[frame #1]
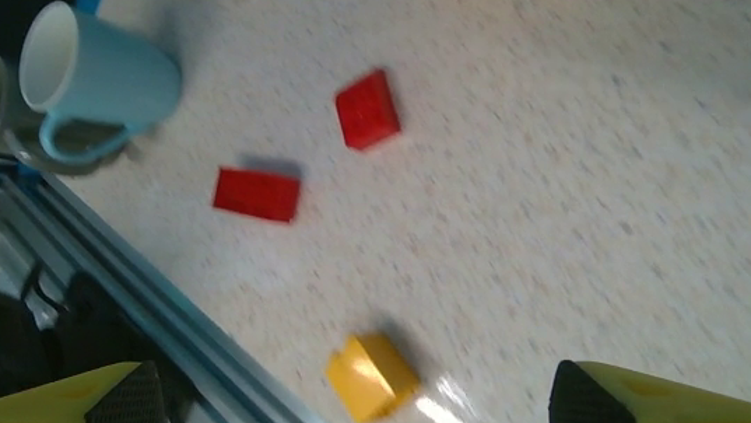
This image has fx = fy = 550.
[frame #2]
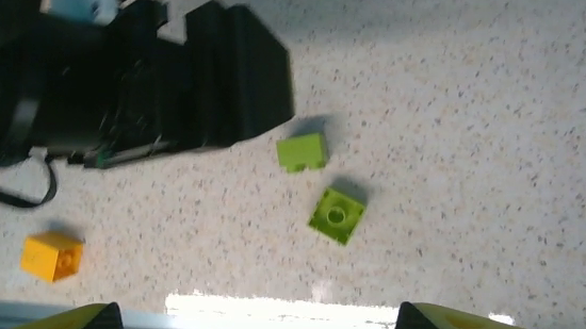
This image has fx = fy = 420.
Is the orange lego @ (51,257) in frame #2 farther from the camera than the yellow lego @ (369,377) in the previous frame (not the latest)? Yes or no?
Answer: yes
